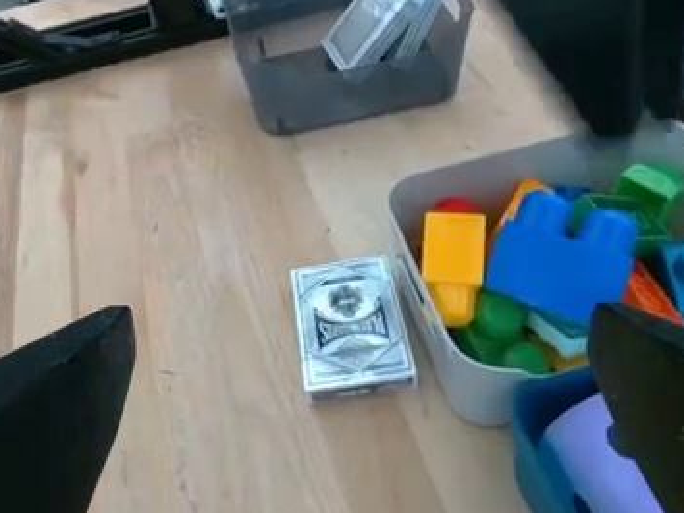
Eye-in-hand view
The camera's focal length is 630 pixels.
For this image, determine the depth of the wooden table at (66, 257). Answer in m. About 0.478 m from the camera.
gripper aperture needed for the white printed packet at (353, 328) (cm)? Around 6.5 cm, I'd say.
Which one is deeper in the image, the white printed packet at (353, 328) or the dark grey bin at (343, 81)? That would be the dark grey bin.
